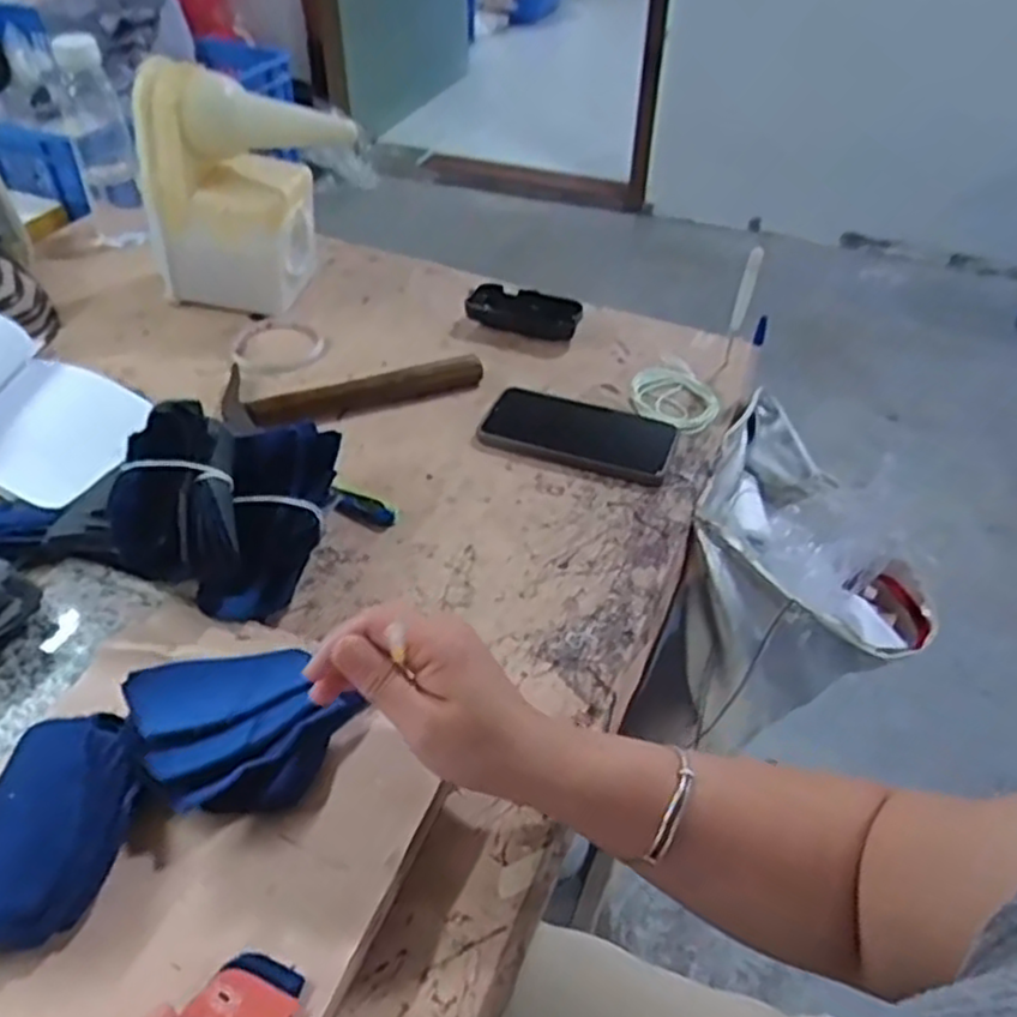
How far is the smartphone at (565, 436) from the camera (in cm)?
70.2
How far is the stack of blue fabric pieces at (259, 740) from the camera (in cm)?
45.1
